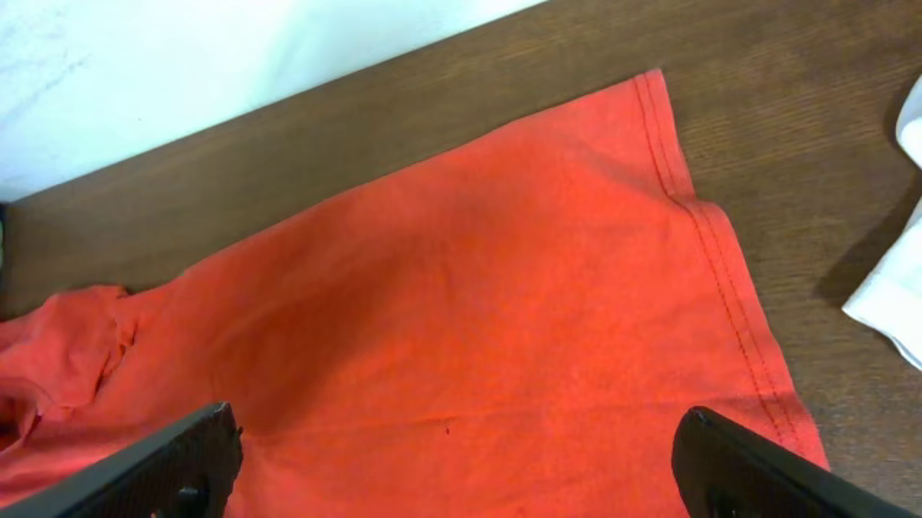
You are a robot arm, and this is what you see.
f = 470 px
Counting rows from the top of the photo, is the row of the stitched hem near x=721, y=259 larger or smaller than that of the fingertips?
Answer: Smaller.
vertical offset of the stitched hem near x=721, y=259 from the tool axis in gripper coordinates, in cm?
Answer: 2.6 cm down.
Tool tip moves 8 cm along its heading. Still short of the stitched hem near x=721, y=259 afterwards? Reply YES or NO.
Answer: YES.
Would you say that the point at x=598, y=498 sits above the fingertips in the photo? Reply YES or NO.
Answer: NO.
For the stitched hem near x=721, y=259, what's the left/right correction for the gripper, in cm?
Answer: 13.0 cm right.
